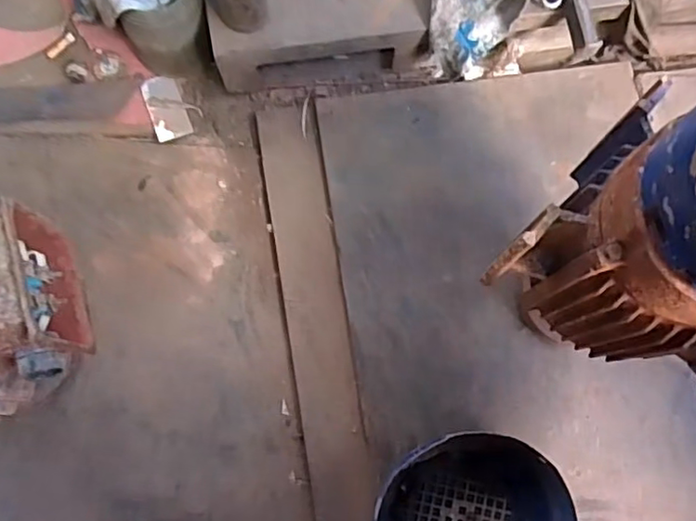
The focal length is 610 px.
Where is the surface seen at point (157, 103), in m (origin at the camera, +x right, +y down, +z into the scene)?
(-0.218, -0.179, 0.748)

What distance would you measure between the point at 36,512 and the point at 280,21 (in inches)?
22.87

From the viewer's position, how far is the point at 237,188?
2.393 ft

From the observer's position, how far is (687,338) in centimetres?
40.7

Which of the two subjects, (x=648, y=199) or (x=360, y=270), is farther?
(x=360, y=270)

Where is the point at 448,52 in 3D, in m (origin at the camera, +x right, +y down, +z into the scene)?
(0.115, -0.229, 0.694)

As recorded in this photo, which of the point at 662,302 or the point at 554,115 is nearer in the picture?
the point at 662,302

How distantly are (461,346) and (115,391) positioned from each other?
38.3cm

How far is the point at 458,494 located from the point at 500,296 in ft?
0.733

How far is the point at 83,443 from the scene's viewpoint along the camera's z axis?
658 millimetres

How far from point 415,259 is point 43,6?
0.548 metres

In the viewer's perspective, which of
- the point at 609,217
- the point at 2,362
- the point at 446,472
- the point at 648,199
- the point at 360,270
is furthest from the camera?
the point at 360,270

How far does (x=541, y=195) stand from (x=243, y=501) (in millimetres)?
486

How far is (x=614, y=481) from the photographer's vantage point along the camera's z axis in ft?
2.089

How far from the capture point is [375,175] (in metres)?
0.722

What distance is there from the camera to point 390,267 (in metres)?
0.694

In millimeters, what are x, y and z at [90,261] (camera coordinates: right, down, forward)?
(-280, 5, 697)

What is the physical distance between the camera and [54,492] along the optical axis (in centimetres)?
64.9

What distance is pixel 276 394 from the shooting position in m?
0.674

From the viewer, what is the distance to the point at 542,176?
72.2 centimetres

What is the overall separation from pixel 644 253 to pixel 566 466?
1.175ft

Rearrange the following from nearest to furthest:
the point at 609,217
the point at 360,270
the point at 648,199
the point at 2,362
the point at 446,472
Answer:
the point at 648,199, the point at 609,217, the point at 2,362, the point at 446,472, the point at 360,270

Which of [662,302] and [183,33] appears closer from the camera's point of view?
[662,302]
